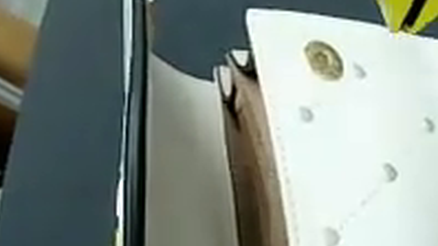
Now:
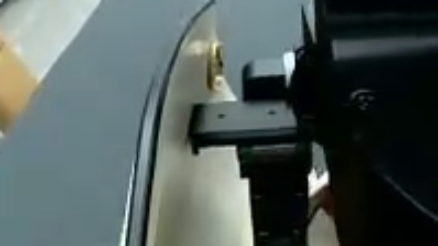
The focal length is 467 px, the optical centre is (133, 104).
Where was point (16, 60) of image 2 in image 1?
[14, 18]
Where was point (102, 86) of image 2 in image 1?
[97, 29]
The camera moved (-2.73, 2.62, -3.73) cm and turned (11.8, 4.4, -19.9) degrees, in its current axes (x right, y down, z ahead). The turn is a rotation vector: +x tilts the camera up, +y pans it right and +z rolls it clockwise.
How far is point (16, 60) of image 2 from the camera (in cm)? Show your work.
Same point in image 1: (14, 18)
Lens distortion: too large to triangulate
Depth ≈ 113.1 cm
